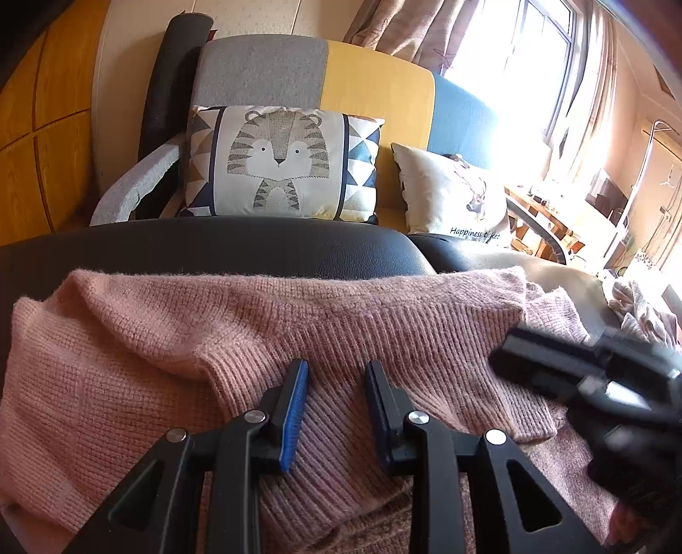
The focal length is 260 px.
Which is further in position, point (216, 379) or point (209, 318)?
point (209, 318)

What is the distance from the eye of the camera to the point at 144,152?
1.858 ft

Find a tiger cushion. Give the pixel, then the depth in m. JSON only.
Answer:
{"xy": [277, 162], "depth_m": 0.547}

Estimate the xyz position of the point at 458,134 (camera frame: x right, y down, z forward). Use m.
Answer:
(0.443, -0.584, 0.730)

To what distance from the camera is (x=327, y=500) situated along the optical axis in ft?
0.254

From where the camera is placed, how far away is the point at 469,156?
2.590ft

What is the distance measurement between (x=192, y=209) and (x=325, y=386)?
613mm

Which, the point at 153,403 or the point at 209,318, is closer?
the point at 153,403

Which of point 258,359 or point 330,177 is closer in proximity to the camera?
point 258,359

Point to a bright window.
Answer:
[524, 55]

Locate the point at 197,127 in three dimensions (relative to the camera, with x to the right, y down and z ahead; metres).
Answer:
(-0.341, -0.420, 0.480)

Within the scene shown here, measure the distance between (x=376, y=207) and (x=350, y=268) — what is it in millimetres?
588

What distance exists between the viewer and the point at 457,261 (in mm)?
284

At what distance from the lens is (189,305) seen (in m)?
0.127

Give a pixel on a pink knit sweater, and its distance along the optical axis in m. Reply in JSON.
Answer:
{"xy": [178, 341], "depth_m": 0.110}

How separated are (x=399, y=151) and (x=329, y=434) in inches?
30.56

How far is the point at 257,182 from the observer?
21.70 inches

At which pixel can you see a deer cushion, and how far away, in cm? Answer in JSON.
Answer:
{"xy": [455, 196], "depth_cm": 67.5}

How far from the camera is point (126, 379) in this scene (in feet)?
0.312

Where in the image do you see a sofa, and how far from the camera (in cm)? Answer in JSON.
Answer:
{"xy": [375, 85], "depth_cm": 58.7}

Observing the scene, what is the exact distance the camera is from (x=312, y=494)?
0.078m

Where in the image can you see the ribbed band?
(383, 336)

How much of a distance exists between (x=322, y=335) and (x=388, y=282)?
0.211 feet
